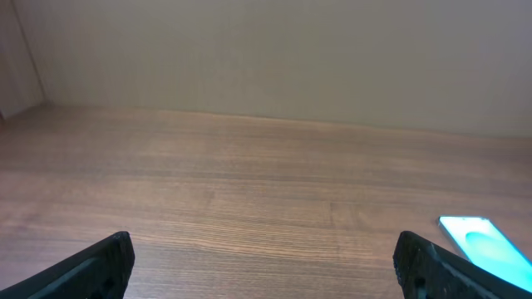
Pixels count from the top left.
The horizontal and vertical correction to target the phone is 10.3 inches to the right and 6.7 inches down.
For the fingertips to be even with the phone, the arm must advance 6.4 inches.
